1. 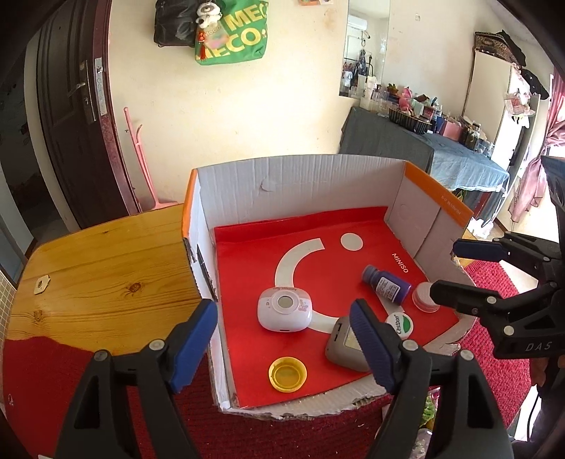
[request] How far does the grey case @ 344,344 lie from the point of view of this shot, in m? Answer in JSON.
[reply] {"answer_m": 0.162}
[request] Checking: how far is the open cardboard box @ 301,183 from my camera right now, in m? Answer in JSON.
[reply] {"answer_m": 0.246}
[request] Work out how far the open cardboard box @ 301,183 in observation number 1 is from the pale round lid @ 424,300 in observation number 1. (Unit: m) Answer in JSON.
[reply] {"answer_m": 0.196}
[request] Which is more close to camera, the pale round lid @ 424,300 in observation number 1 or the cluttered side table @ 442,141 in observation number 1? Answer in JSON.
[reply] {"answer": "pale round lid"}
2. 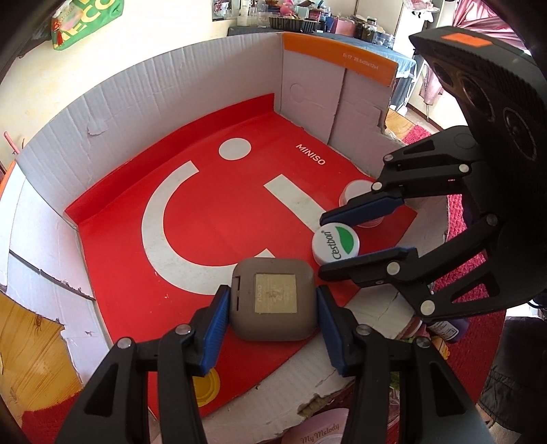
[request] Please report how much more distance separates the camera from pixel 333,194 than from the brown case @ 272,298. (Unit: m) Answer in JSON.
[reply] {"answer_m": 0.060}
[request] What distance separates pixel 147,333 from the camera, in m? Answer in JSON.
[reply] {"answer_m": 0.108}
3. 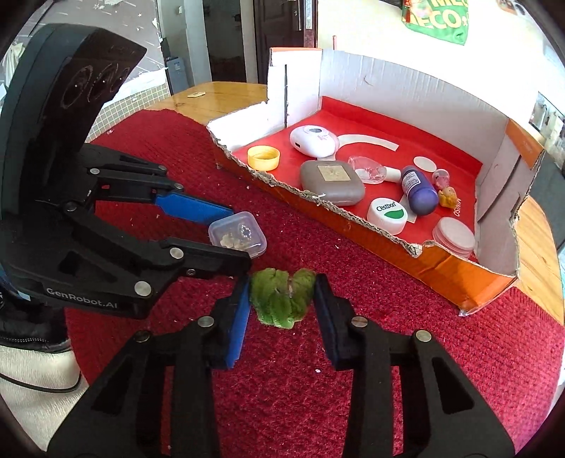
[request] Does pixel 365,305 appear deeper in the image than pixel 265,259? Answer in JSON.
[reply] {"answer": false}
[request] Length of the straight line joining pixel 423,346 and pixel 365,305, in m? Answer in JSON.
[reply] {"answer_m": 0.059}
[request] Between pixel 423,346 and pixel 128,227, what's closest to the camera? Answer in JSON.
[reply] {"answer": "pixel 423,346"}
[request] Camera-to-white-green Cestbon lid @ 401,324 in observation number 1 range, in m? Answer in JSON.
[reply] {"answer_m": 0.179}
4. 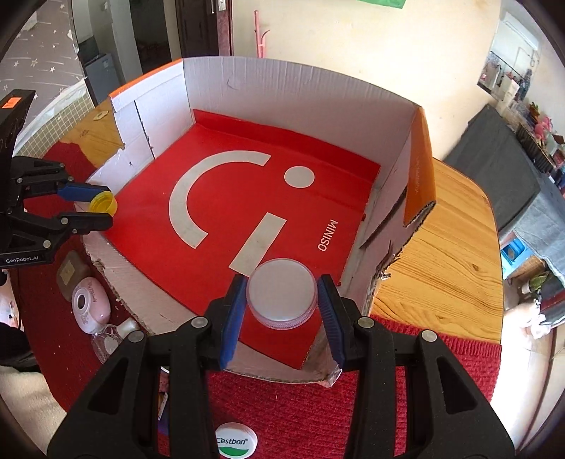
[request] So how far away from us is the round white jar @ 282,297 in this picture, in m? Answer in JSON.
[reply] {"answer_m": 0.107}
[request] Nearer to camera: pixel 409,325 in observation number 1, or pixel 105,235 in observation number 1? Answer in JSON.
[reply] {"answer": "pixel 409,325 in observation number 1"}
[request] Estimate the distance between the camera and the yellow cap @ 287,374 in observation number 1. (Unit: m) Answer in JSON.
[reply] {"answer_m": 0.156}
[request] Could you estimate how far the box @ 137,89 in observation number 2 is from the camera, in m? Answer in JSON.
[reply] {"answer_m": 0.109}
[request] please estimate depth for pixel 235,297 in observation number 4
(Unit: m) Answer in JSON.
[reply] {"answer_m": 0.097}
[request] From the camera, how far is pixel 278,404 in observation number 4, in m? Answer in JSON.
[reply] {"answer_m": 0.110}
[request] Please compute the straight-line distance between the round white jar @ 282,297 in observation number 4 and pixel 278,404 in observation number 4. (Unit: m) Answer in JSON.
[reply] {"answer_m": 0.084}
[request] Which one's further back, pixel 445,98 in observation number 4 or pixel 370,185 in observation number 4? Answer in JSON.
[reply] {"answer": "pixel 445,98 in observation number 4"}
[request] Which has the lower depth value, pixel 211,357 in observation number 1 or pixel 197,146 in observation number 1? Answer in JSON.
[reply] {"answer": "pixel 211,357 in observation number 1"}
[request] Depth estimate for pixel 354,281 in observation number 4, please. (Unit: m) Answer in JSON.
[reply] {"answer_m": 0.152}
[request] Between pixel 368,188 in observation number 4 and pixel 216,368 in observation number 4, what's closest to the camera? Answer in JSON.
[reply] {"answer": "pixel 216,368 in observation number 4"}
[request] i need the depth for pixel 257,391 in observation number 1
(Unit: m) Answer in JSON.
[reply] {"answer_m": 0.148}
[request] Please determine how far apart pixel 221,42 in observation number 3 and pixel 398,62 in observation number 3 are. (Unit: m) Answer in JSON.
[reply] {"answer_m": 1.742}
